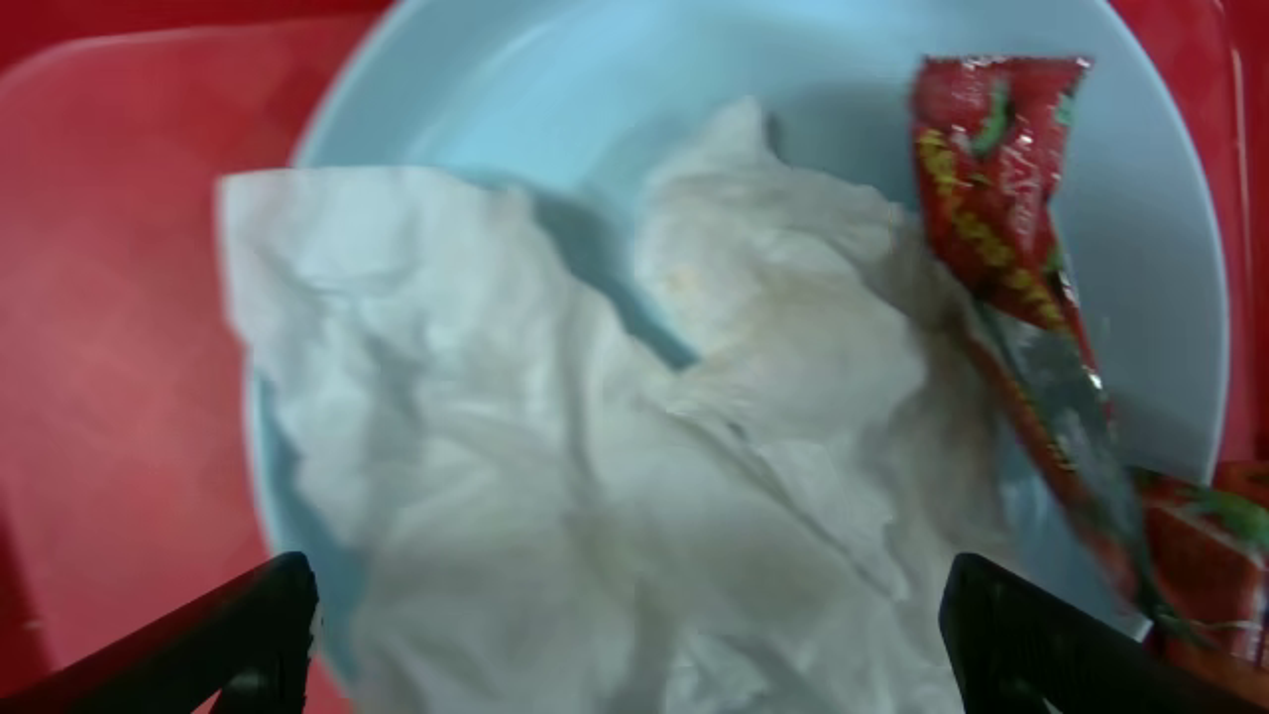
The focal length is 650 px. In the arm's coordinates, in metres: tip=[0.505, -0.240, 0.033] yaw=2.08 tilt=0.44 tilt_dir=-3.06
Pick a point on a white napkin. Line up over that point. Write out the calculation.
White napkin: pixel (655, 538)
Going straight down, the gripper lands at: (598, 521)
Offset right in the picture: about 0.011 m
Offset up in the picture: about -0.004 m
Picture right, in the arm's axes = (cos(yaw), sin(yaw)) = (cos(2.08), sin(2.08)) = (-0.487, 0.873)
Picture up, in the arm's axes = (-sin(yaw), cos(yaw)) = (-0.873, -0.487)
Move = offset right * picture right + offset up * picture up = 0.011 * (-0.487, 0.873) + (-0.004) * (-0.873, -0.487) = (-0.002, 0.012) m
Goal = tip + move = (0.505, -0.240) + (-0.002, 0.012) = (0.503, -0.228) m
Distance to move = sqrt((-0.002)^2 + 0.012^2) = 0.012 m
Already lined up (within 0.02 m)? 0.012 < 0.02, so yes
